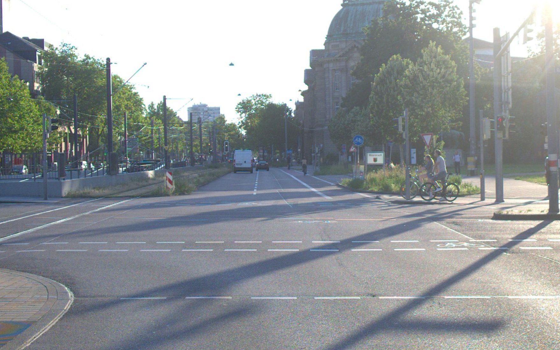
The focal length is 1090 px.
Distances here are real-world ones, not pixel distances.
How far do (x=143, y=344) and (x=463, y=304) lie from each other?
395cm

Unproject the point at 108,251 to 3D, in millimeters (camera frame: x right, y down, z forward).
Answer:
(-2828, 1255, 18024)

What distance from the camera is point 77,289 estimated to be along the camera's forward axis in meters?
12.7

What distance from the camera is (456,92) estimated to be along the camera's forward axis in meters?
54.9

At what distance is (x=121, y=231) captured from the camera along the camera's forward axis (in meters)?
22.9

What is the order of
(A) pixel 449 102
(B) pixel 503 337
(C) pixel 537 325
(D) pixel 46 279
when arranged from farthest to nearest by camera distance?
(A) pixel 449 102
(D) pixel 46 279
(C) pixel 537 325
(B) pixel 503 337

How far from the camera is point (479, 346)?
8.94 m

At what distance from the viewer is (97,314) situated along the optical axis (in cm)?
1087

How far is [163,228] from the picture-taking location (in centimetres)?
2408

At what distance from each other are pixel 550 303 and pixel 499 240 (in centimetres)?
829

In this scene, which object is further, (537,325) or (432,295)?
(432,295)

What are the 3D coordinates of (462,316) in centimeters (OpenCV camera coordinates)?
(179, 138, 1073)

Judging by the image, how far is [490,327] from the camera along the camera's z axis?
10.1 m

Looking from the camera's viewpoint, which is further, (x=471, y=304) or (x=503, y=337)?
(x=471, y=304)

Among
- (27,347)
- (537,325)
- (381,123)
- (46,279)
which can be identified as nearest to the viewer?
(27,347)

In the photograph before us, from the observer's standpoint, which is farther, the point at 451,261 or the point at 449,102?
the point at 449,102

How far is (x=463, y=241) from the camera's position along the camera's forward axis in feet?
65.6

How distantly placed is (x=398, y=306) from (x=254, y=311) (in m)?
1.53

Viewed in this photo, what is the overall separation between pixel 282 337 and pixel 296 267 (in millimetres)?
6130

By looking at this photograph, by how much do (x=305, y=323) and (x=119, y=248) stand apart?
9119 millimetres

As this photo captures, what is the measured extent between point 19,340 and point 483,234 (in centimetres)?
1391

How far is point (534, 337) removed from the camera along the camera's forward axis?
939 centimetres

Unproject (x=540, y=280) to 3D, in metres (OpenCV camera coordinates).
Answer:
(3.28, 1.32, 13.74)
